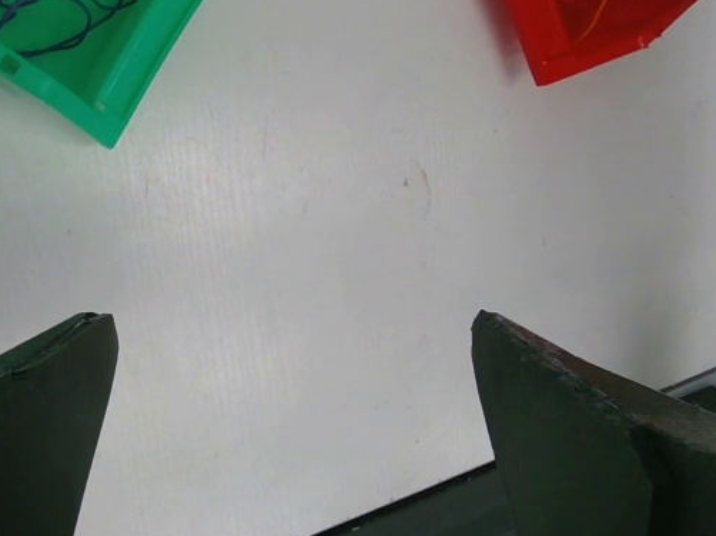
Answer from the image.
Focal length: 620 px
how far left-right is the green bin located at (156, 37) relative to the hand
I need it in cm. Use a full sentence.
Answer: To be in line with the green bin, the fingertips should slide 6.9 cm left.
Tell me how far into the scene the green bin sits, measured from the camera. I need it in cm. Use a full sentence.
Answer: The green bin is at a depth of 30.1 cm.
